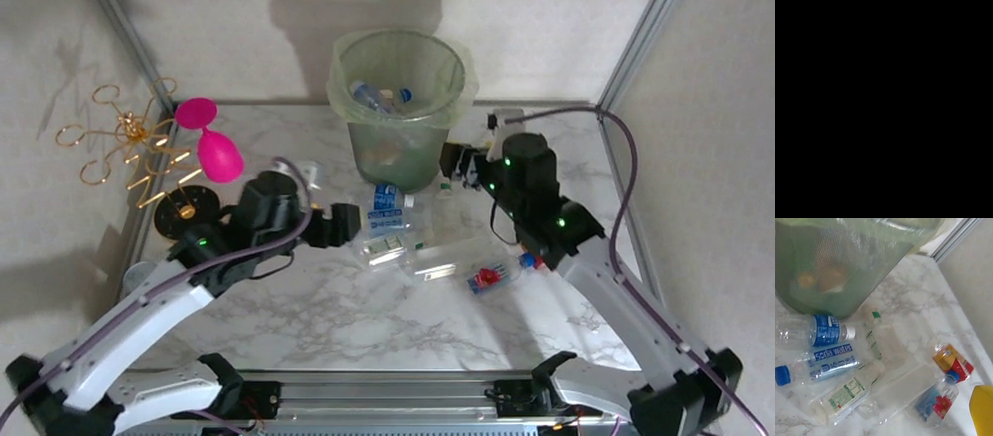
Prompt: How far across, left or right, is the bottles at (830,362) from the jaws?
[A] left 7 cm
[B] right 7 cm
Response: [A] left 7 cm

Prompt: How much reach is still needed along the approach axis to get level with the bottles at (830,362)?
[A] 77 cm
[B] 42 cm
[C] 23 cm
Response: [C] 23 cm

